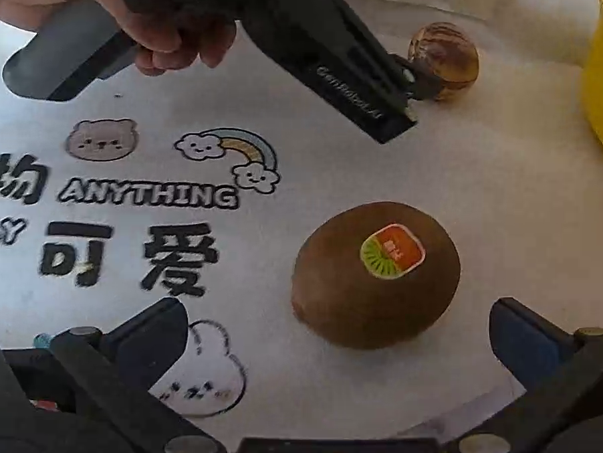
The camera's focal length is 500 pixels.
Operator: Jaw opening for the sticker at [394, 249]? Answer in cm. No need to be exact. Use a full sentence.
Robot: The true width of the sticker at [394, 249] is 2 centimetres.
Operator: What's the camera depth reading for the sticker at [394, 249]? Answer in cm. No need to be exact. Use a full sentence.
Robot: The distance between the camera and the sticker at [394, 249] comes out to 17 centimetres.
